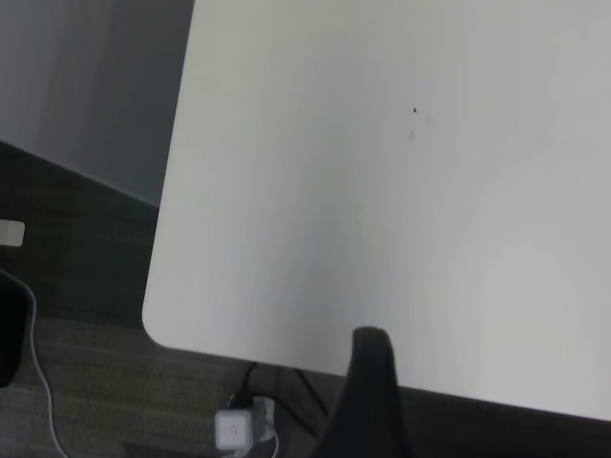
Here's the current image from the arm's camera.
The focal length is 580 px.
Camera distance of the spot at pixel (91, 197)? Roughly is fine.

I'd say 151cm.

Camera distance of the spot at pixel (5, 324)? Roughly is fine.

I'd say 143cm.

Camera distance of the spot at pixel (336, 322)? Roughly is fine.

I'd say 50cm.

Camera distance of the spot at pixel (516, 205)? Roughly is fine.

I'd say 49cm.

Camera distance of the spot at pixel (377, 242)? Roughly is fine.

I'd say 50cm.

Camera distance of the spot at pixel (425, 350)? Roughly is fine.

I'd say 49cm.

